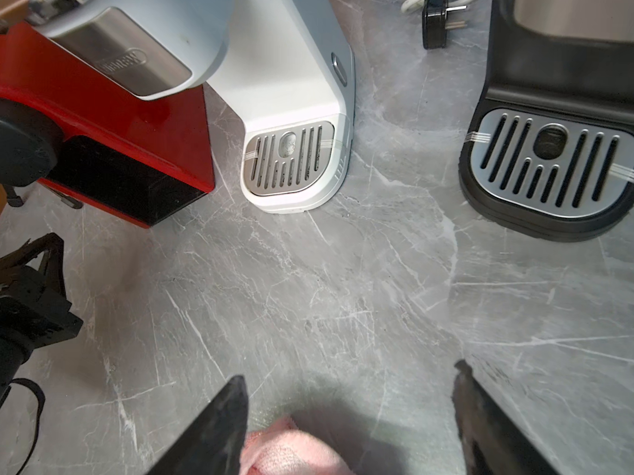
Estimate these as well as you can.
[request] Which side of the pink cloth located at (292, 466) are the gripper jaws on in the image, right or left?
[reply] right
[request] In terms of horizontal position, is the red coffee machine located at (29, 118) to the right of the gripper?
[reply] No
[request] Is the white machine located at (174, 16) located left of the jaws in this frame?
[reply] Yes
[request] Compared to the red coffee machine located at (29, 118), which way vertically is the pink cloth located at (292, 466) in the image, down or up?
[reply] down
